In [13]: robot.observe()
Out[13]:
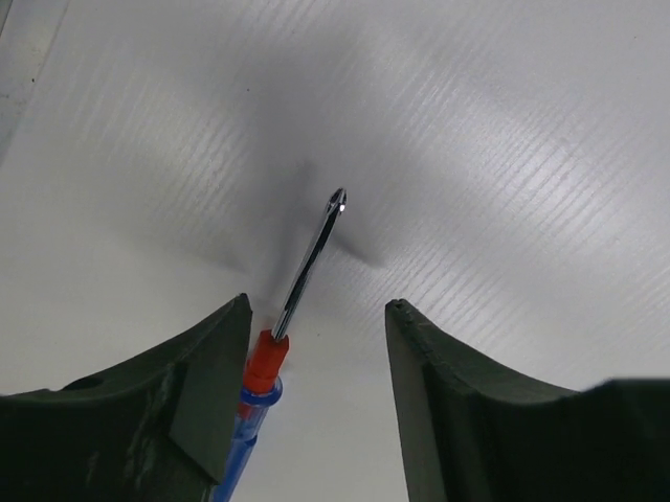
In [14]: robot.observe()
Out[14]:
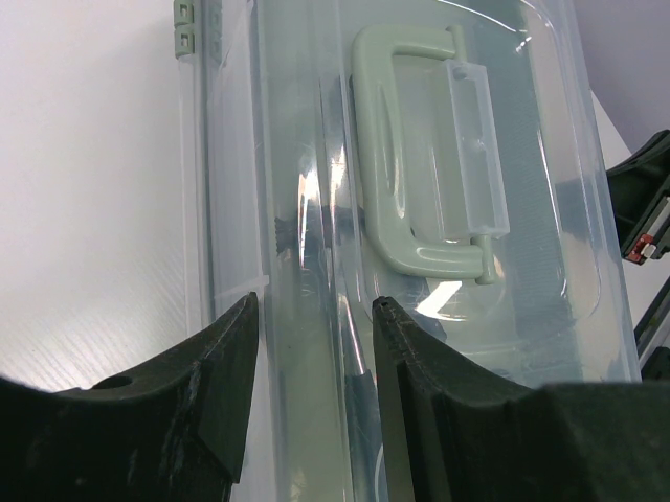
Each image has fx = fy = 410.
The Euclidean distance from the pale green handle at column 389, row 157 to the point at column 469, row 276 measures six centimetres.
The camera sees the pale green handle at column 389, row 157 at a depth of sixteen centimetres.
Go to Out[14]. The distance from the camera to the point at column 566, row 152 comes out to twenty-two centimetres.
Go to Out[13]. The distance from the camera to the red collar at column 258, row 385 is seventeen centimetres.
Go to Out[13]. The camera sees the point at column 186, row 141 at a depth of fourteen centimetres.
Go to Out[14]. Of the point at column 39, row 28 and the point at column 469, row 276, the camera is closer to the point at column 469, row 276.
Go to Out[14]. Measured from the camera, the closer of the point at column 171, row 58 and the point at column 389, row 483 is the point at column 389, row 483.
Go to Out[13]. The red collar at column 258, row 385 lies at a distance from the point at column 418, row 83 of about thirteen centimetres.
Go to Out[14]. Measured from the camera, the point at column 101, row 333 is thirty centimetres away.
